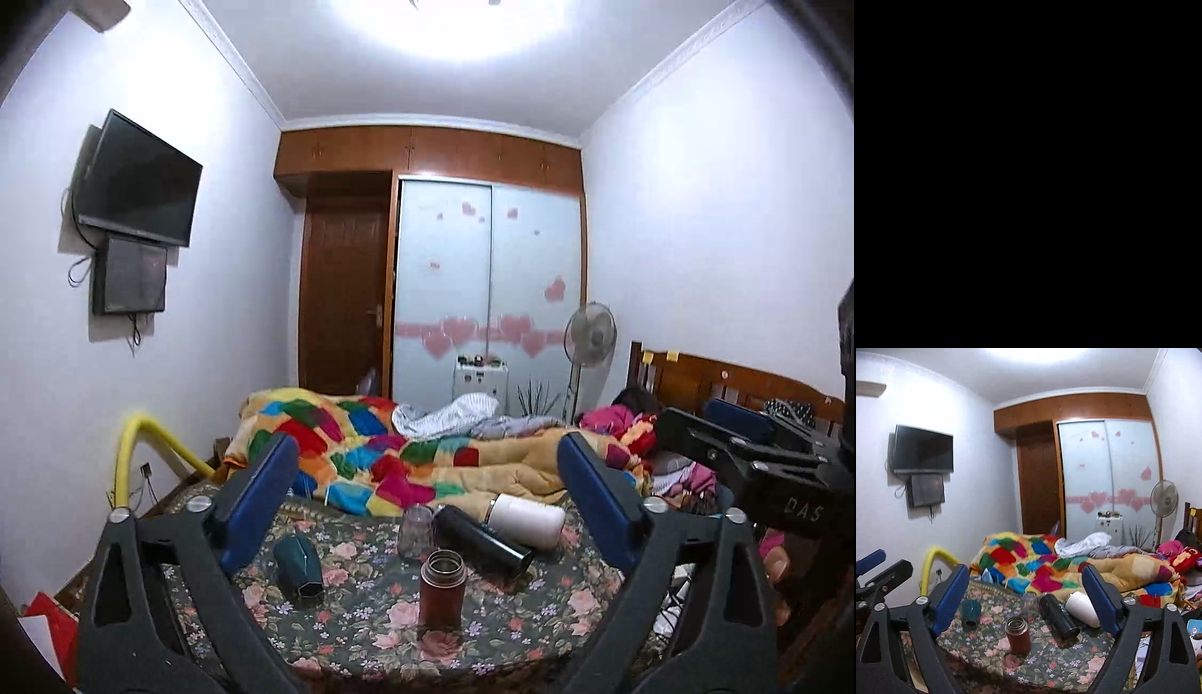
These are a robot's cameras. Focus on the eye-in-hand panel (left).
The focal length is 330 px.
Pick the farther one: the teal cup at x=298, y=568 or the colourful quilt at x=373, y=454.
=> the colourful quilt
Checking: how far is the white cup at x=527, y=521 from my camera right now? Report lengths in cm.
=> 49.6 cm
camera to the floral cloth at x=373, y=613 distance pls
Report lengths in cm.
=> 35.3 cm
How far is it from the red metal cup at x=441, y=586 over to point x=461, y=339? Report lengths in cm.
=> 217.7 cm
What is the Euclidean distance between point x=324, y=83 and the teal cup at x=298, y=568? Report lengths in cm.
=> 253.9 cm
How long would a straight line from the white cup at x=527, y=521 to the floral cloth at x=373, y=613 be? Report lengths in cm.
=> 30.1 cm
